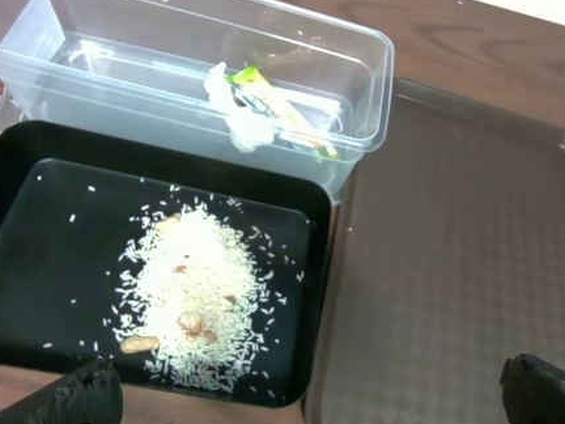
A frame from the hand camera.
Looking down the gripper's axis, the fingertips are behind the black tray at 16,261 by 8.4 in.
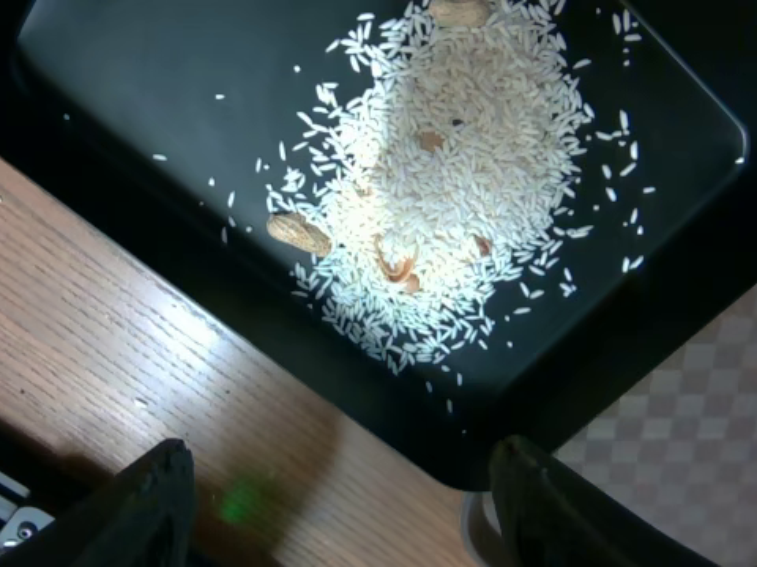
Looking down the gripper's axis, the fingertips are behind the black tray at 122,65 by 5.6 in.
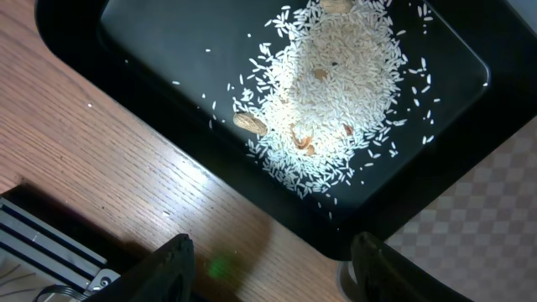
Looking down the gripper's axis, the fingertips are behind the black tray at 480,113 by 4.6 in.
